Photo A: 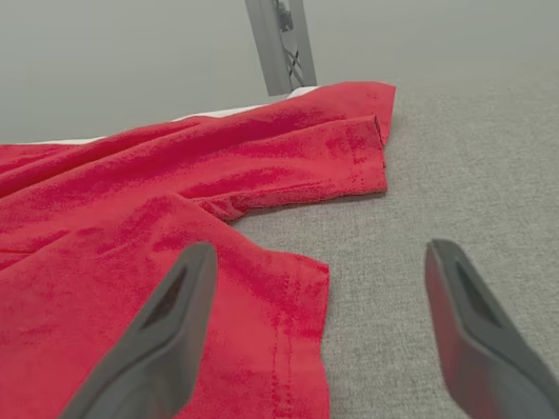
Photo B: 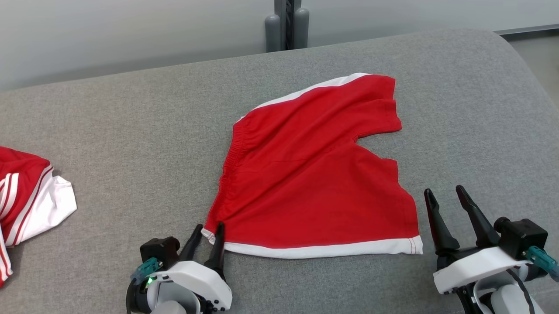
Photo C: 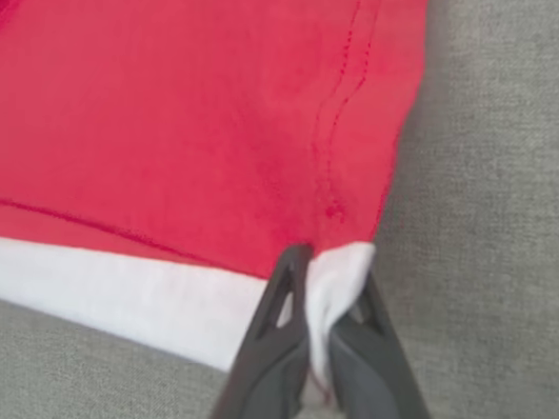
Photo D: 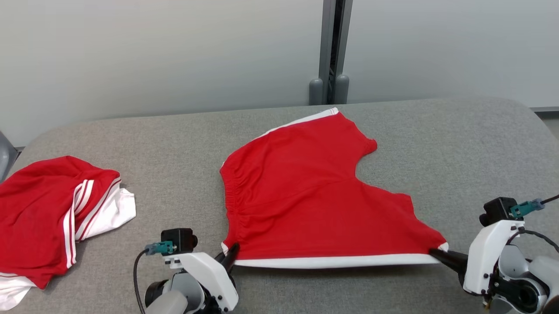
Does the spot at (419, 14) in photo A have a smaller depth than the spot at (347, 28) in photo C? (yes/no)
no

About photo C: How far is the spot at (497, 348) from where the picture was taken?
4.9 inches

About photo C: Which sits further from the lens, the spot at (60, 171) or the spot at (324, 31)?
the spot at (60, 171)

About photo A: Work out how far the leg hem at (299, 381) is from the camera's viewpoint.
6.9 inches

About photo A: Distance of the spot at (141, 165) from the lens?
11.1 inches

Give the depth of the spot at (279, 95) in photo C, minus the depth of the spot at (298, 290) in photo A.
-2.3 inches

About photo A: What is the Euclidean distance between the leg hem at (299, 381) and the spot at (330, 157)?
5.6 inches

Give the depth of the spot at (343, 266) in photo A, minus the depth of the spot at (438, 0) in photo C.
3.2 inches

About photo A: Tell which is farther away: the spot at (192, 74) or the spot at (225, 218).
the spot at (192, 74)

